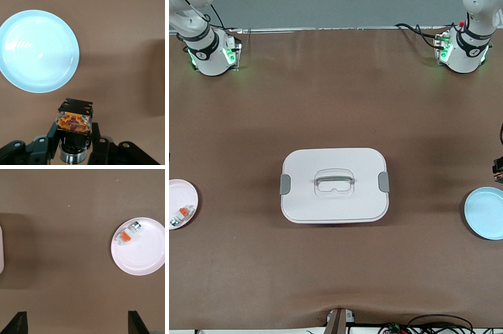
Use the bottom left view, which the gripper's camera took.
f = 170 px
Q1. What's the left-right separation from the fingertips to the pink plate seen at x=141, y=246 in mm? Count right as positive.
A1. +183

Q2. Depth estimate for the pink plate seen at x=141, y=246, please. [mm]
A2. 552

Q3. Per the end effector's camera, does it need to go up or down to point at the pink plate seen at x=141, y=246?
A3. up

